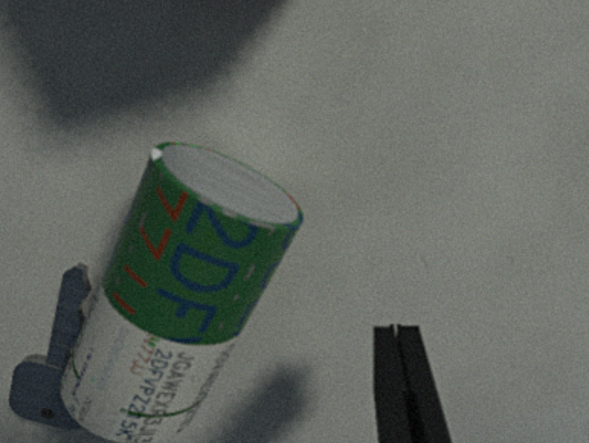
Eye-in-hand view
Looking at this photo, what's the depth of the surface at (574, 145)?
102 mm
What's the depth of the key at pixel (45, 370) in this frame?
132 mm
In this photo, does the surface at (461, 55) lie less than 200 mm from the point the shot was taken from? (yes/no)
yes
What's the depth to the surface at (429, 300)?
119 mm
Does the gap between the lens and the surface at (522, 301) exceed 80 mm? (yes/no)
yes
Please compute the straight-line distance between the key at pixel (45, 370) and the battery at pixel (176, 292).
72 mm
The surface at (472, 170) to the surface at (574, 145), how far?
25 mm
